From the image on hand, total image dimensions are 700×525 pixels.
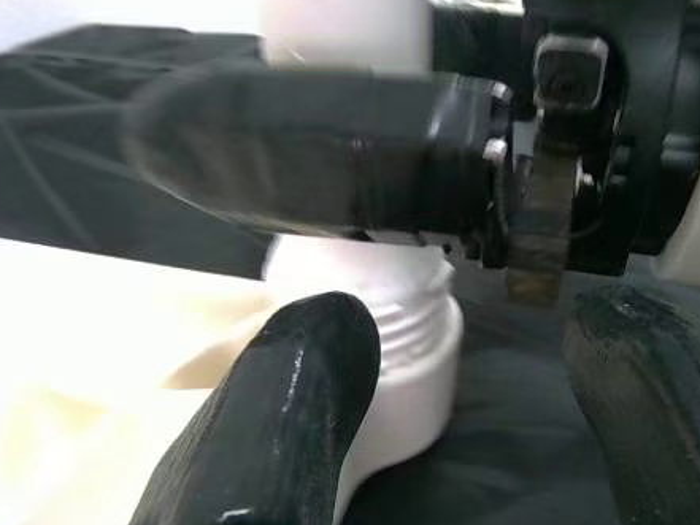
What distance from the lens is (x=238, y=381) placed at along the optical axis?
0.235 ft

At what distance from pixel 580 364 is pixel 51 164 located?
35.8cm

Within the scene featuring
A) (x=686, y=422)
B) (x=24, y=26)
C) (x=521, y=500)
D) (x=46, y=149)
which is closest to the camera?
(x=686, y=422)

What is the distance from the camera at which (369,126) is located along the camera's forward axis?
0.094m

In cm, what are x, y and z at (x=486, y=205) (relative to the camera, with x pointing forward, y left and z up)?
(9.8, -2.1, 0.9)

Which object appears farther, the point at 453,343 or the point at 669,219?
the point at 453,343

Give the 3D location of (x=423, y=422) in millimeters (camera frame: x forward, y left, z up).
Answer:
(185, -21, -47)

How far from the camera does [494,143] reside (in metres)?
0.094

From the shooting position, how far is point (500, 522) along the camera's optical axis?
17.4cm

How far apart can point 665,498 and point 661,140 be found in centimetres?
5.5

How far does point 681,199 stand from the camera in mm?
99

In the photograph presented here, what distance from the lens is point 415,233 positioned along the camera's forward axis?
0.338ft

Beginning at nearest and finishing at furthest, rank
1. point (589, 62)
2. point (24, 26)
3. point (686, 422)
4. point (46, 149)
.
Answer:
1. point (686, 422)
2. point (589, 62)
3. point (46, 149)
4. point (24, 26)

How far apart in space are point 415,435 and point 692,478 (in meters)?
0.131

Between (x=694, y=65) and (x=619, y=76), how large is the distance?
12mm

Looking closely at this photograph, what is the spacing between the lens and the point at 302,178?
9.9 cm

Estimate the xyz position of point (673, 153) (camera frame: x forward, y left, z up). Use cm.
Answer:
(9.5, -5.0, 1.7)

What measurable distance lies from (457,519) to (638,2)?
14.0 cm

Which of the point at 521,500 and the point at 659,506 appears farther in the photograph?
the point at 521,500

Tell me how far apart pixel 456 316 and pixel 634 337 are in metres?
0.120

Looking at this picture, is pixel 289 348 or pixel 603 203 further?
pixel 603 203

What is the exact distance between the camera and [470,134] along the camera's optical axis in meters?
0.093

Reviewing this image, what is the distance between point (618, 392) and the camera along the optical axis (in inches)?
2.92
